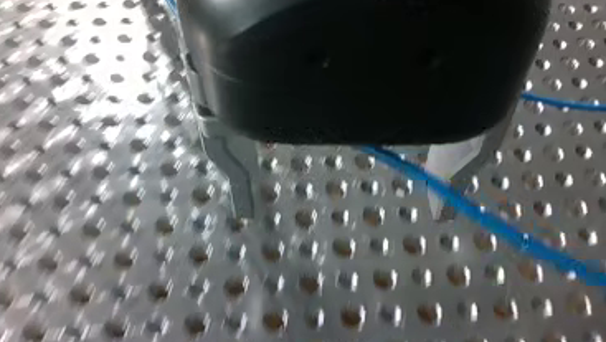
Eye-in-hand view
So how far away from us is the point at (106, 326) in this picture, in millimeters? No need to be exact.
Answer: Around 182 millimeters
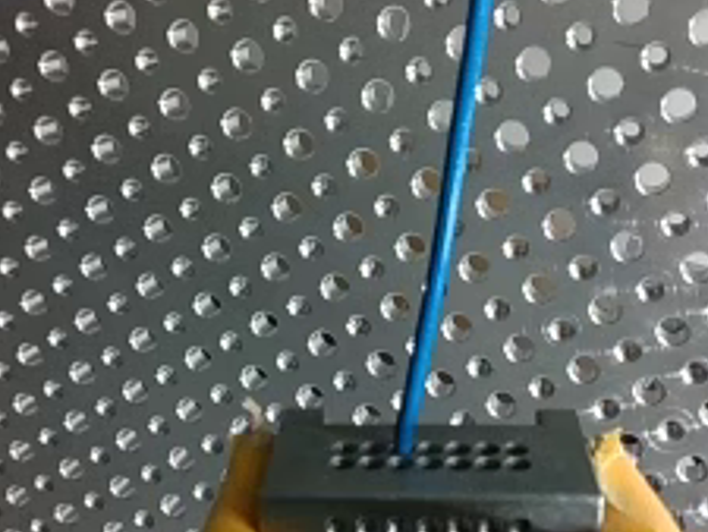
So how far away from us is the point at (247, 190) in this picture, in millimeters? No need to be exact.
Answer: Around 294 millimeters
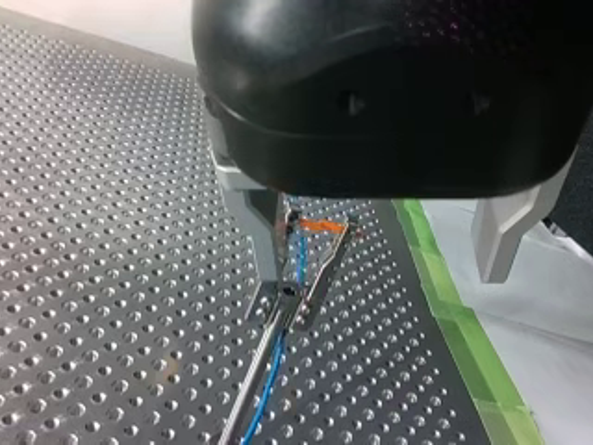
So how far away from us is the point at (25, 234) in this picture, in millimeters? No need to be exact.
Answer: Around 422 millimeters
